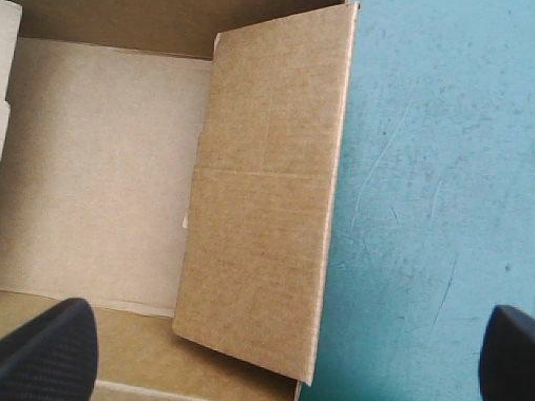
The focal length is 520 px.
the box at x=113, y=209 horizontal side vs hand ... left
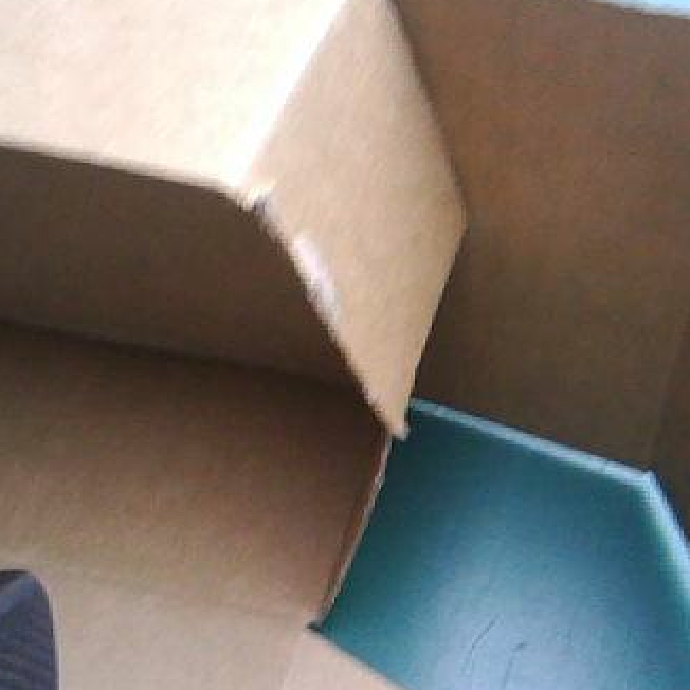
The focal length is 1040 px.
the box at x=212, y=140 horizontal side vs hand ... left
